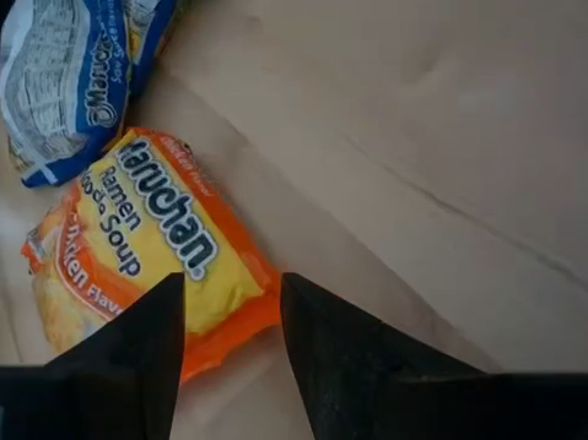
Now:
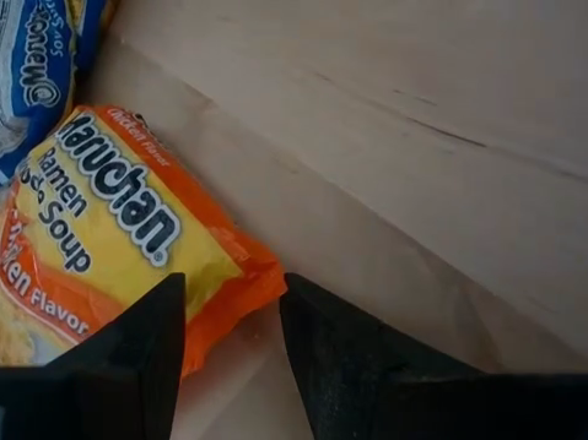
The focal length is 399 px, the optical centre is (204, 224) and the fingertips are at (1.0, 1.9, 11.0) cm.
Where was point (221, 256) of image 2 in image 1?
[247, 278]
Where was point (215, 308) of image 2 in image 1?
[238, 319]
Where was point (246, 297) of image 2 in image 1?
[264, 313]
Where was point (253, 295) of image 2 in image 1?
[271, 312]
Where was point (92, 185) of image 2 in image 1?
[146, 205]
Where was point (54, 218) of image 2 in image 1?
[112, 229]
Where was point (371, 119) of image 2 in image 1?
[379, 178]
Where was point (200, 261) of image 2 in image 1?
[231, 280]
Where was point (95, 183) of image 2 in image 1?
[148, 203]
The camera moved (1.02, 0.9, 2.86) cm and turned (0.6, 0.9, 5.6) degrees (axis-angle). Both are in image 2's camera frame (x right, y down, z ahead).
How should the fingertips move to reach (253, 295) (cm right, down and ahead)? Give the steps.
Same point in image 1: (271, 312)
Lens distortion: small
Corrected for the turn = (271, 312) rotated by (-0.6, -0.9, -5.6) degrees = (273, 309)
Parallax in x = 273 - 253 = 20 px
Pixels from centre = 273 - 204 = 69 px
Depth = (focal length * move right - pixels from centre * move ahead) / parallax = (399 * 1.02 - 69 * 2.86) / 20 = (406.98 - 197.34) / 20 = 209.64 / 20 = 10.5 cm
Right of the camera = (x - centre x) * depth / focal length = (253 - 204) * 10.5 / 399 = 1.3 cm
Down from the camera = (y - centre y) * depth / focal length = (295 - 224) * 10.5 / 399 = 1.9 cm
Offset = (right, down, depth) - fingertips = (1.3, 1.9, 10.5) - (1.0, 1.9, 11.0) = (0.3, 0.0, -0.5) cm
Would the fingertips close on that exact spot? yes
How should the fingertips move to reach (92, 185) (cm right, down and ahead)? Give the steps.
Same point in image 1: (146, 205)
Lens distortion: small
Corrected for the turn = (146, 205) rotated by (-0.6, -0.9, -5.6) degrees = (138, 215)
Parallax in x = 138 - 92 = 46 px
Pixels from centre = 138 - 204 = -66 px
Depth = (focal length * move right - pixels from centre * move ahead) / parallax = (399 * 1.02 - (-66) * 2.86) / 46 = (406.98 - (-188.76)) / 46 = 595.74 / 46 = 13.0 cm
Right of the camera = (x - centre x) * depth / focal length = (92 - 204) * 13.0 / 399 = -3.6 cm
Down from the camera = (y - centre y) * depth / focal length = (185 - 224) * 13.0 / 399 = -1.3 cm
Offset = (right, down, depth) - fingertips = (-3.6, -1.3, 13.0) - (1.0, 1.9, 11.0) = (-4.6, -3.2, 2.0) cm
Would the fingertips close on that exact spot? no
